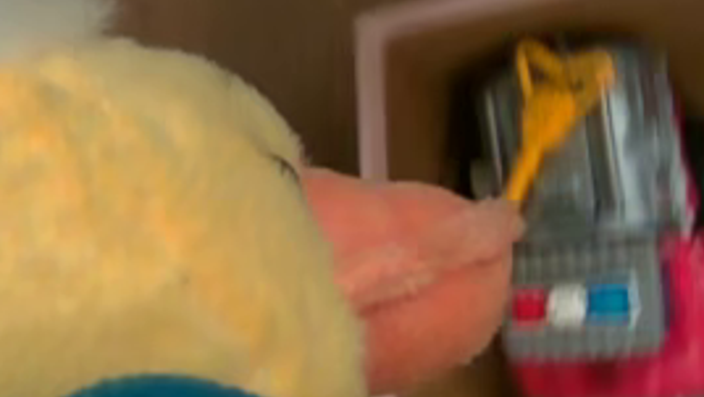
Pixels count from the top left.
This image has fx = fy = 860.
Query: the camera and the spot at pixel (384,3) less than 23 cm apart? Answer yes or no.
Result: no
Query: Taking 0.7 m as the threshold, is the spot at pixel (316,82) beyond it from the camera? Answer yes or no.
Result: no
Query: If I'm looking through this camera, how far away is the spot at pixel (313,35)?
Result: approx. 36.4 cm
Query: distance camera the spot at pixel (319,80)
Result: approx. 36.0 cm
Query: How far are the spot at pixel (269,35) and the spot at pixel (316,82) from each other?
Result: approx. 3.4 cm
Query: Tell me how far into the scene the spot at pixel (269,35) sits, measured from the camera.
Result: approx. 37.5 cm
